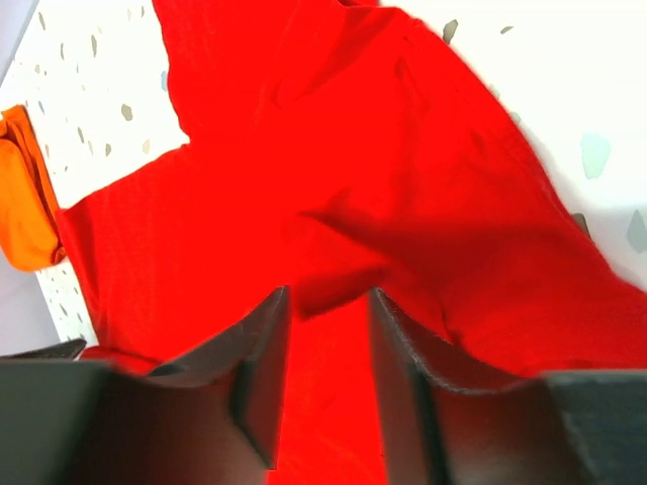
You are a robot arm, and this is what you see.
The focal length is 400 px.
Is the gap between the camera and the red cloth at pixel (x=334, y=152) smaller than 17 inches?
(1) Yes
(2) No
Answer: 1
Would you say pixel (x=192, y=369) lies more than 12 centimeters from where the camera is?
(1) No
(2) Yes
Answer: 1
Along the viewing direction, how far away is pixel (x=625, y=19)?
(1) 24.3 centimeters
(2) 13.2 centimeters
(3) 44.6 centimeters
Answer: 2
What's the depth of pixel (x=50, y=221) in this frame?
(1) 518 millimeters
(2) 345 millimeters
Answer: 1
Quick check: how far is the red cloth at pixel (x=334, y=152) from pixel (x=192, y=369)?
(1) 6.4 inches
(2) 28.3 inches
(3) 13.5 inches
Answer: 1
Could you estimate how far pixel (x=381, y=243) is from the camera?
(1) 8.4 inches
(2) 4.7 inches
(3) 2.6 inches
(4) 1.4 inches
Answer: 1
